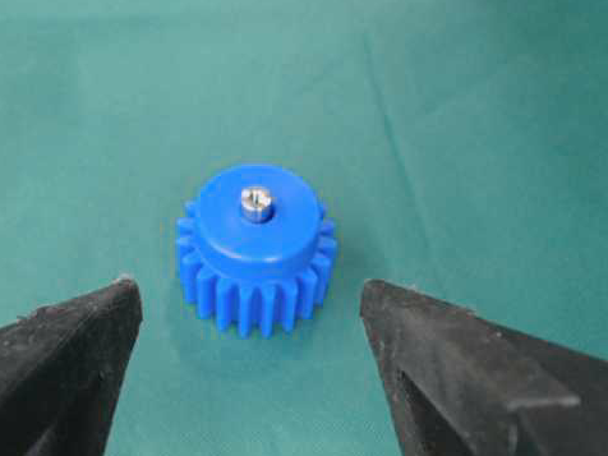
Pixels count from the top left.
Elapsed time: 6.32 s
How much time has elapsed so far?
The elapsed time is 6.32 seconds.
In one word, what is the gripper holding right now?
Nothing
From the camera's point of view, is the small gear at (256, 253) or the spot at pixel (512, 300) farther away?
Looks like the spot at pixel (512, 300).
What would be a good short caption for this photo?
Blue gear on green fabric
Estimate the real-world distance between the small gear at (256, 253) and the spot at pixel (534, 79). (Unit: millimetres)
Around 213 mm, point to point.
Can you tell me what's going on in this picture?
A blue plastic gear with a metal pin in its center sits on a green cloth, with two dark gripper fingers reaching in from the bottom of the frame.
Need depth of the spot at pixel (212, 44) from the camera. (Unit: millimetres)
Somewhere near 446 mm.
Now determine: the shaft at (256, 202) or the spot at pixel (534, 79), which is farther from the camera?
The spot at pixel (534, 79).
